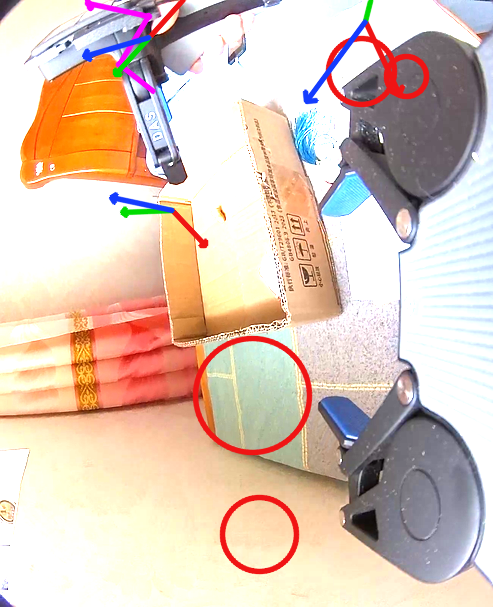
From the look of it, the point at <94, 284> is one hundred nine centimetres from the camera.
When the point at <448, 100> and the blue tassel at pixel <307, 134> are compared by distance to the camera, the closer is the point at <448, 100>.
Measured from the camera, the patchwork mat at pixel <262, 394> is thirty-six centimetres away.
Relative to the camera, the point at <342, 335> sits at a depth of twenty-seven centimetres.
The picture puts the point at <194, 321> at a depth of forty-three centimetres.
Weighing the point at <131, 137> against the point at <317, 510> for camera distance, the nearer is the point at <317, 510>.
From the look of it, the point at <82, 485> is twenty-eight centimetres from the camera.
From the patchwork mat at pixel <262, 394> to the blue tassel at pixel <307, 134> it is thirty-three centimetres.
